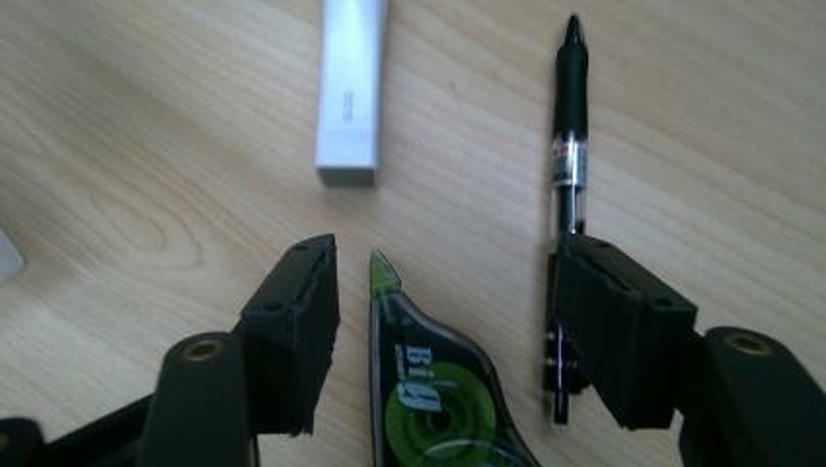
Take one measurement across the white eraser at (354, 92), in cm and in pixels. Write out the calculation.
True size ≈ 1.9 cm
Edge pixels: (320, 91), (380, 94)
Size in pixels = sqrt((380 - 320)^2 + (94 - 91)^2) = 60 px
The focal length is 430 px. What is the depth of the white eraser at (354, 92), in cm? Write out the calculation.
Distance = focal length * true size / size in pixels = 430 * 1.9 / 60 = 13.6 cm
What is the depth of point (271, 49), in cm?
16.2
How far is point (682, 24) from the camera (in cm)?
17.5
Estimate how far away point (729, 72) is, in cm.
17.0
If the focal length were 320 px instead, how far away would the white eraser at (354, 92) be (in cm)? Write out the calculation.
Distance = focal length * true size / size in pixels = 320 * 1.9 / 60 = 10.1 cm
